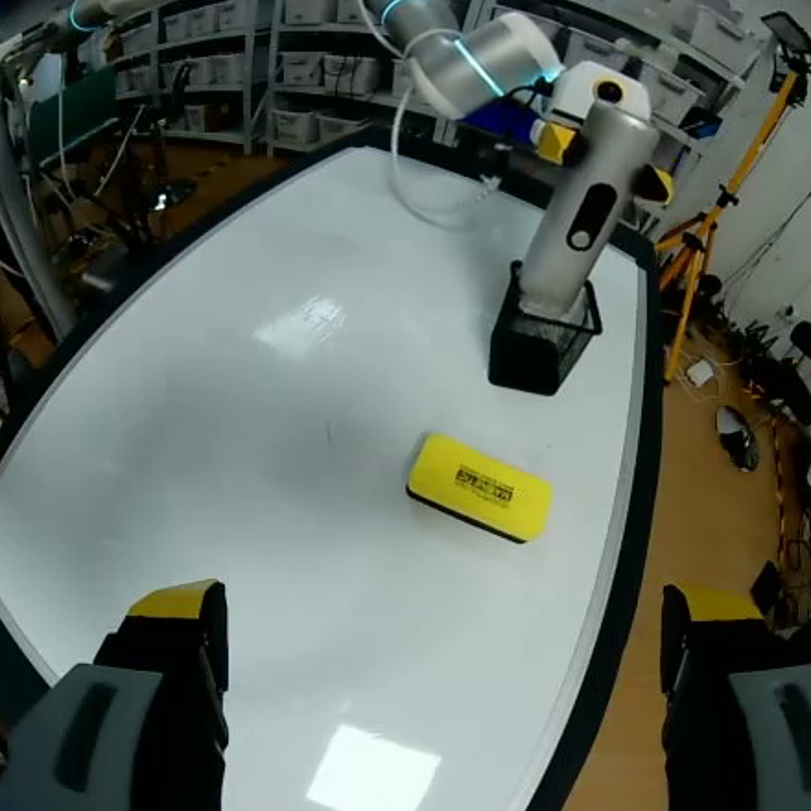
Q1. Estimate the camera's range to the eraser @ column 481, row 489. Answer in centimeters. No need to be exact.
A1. 29 centimeters

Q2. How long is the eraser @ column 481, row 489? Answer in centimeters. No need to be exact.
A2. 11 centimeters

